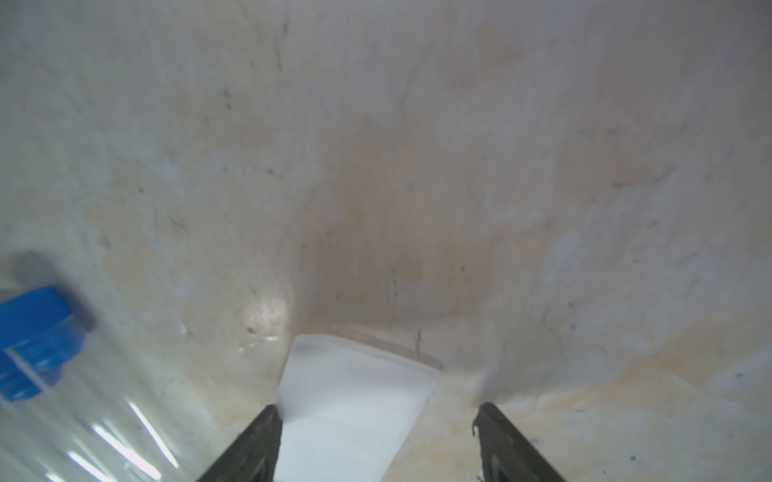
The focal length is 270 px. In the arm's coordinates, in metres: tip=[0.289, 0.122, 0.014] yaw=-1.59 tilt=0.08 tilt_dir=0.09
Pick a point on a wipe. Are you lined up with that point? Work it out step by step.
Wipe: pixel (350, 400)
Going straight down, the gripper lands at: (383, 401)
Offset right in the image ~ -0.012 m
Offset up in the image ~ 0.001 m
Image right, in the arm's axes = (cos(yaw), sin(yaw)) = (cos(-1.59), sin(-1.59)) = (-0.019, -1.000)
Image up, in the arm's axes = (-sin(yaw), cos(yaw)) = (1.000, -0.019)
Move = offset right * image right + offset up * image up = -0.012 * (-0.019, -1.000) + 0.001 * (1.000, -0.019) = (0.001, 0.012) m
Target = tip + move = (0.289, 0.122) + (0.001, 0.012) = (0.290, 0.134) m
Distance to move = sqrt(0.001**2 + 0.012**2) = 0.012 m
Lined up (within 0.02 m)? 0.012 < 0.02, so yes
